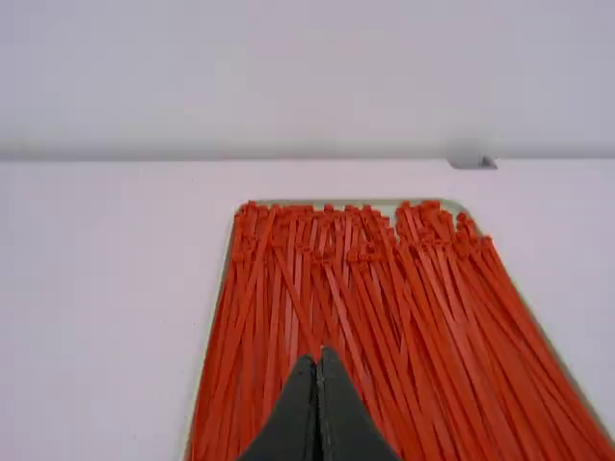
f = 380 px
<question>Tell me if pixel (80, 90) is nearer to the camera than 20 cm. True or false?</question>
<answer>false</answer>
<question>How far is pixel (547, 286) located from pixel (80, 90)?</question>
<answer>59.1 cm</answer>
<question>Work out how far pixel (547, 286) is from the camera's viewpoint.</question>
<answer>34.1 cm</answer>
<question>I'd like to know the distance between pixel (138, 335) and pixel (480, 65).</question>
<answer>51.2 cm</answer>
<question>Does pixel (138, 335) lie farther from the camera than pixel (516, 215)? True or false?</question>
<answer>false</answer>
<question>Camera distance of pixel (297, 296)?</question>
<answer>31.4 cm</answer>
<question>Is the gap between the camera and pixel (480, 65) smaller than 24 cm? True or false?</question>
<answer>false</answer>
